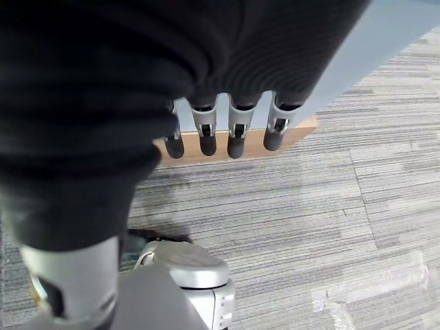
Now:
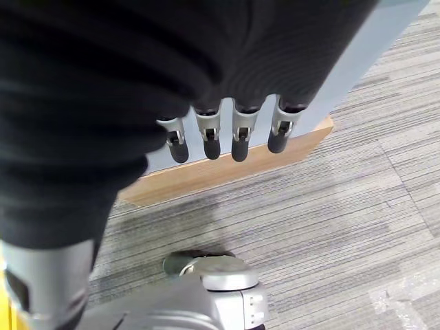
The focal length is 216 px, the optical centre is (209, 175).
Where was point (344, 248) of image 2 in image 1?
[298, 247]
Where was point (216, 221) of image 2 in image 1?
[177, 202]
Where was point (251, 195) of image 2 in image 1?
[219, 181]
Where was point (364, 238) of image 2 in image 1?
[317, 240]
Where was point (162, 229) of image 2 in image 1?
hidden
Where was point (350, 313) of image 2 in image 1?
[291, 308]
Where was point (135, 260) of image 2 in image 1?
hidden
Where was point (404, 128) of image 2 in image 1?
[374, 144]
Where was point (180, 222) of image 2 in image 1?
[137, 197]
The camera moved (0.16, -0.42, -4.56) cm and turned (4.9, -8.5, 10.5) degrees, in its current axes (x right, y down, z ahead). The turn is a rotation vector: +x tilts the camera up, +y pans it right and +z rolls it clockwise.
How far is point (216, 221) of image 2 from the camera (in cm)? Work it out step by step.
Same point in image 1: (177, 202)
Lens distortion: small
Without the rotation = (177, 202) rotated by (-4.9, 8.5, -10.5) degrees = (216, 223)
Shift in y = 223 - 221 = 2 px, too small to triangulate
Estimated depth: about 58.7 cm
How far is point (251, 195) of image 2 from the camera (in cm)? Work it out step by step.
Same point in image 1: (219, 181)
Lens distortion: small
Without the rotation = (219, 181) rotated by (-4.9, 8.5, -10.5) degrees = (254, 195)
Shift in x = 254 - 251 = 3 px, too small to triangulate
Estimated depth: about 60.7 cm
